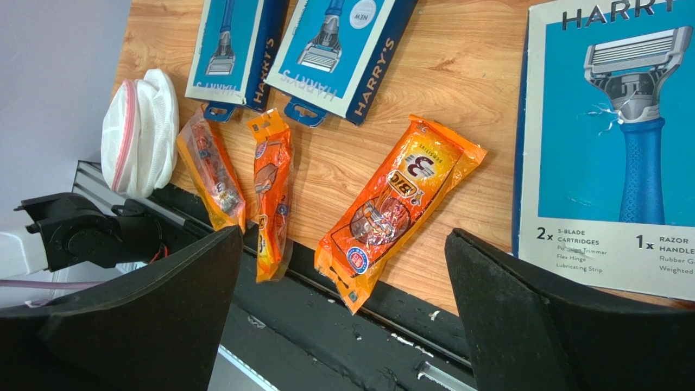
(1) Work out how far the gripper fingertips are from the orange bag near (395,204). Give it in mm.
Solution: 156
